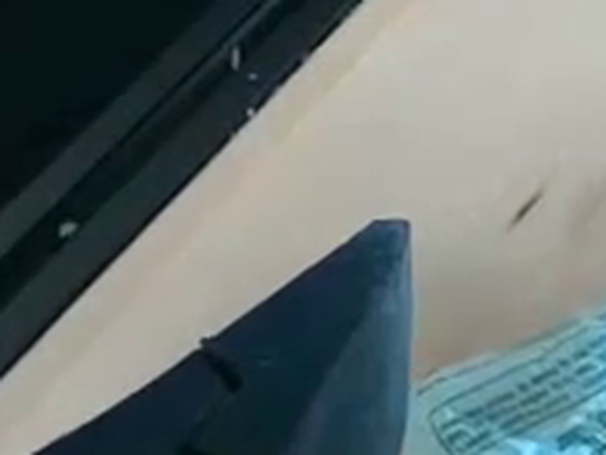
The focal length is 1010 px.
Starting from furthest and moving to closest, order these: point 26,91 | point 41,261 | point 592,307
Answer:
point 26,91 > point 41,261 > point 592,307

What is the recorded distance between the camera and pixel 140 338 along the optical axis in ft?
0.48

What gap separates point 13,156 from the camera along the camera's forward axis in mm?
369

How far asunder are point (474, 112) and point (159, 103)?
0.163 ft

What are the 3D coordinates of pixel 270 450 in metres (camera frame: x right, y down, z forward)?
(-0.002, 0.013, 0.065)

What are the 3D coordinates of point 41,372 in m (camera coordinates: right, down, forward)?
(-0.034, 0.019, 0.148)

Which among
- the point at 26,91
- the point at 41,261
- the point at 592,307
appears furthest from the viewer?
the point at 26,91

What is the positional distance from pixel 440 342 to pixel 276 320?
0.05 m

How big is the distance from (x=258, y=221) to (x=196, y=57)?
1.26 inches

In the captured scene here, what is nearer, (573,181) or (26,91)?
(573,181)

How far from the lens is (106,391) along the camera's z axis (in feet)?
0.47

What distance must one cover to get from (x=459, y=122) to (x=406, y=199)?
0.54 inches

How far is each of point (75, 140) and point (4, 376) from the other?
1.43 inches

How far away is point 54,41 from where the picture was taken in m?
0.38

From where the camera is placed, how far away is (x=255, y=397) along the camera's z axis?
7.1cm

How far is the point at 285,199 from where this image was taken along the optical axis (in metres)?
0.15

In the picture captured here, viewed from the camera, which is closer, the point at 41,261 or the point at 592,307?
the point at 592,307

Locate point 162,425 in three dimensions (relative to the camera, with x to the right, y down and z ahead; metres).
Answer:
(-0.008, 0.012, 0.069)

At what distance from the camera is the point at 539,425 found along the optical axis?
116 millimetres

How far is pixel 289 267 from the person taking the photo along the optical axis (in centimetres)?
14.3

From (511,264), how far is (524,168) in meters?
0.01

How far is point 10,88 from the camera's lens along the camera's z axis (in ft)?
1.25
